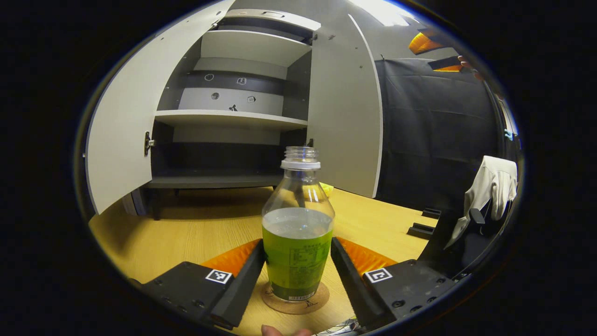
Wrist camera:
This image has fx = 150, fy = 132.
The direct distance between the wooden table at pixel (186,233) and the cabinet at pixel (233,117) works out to 35 cm.
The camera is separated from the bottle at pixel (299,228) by 10 cm.
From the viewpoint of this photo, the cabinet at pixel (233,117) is 34 cm away.
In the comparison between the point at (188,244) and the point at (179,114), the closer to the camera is the point at (188,244).
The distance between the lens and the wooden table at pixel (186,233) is 24 cm.
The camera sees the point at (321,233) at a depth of 10 cm.
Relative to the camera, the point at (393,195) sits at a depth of 110 cm.
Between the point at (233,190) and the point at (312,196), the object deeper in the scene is the point at (233,190).
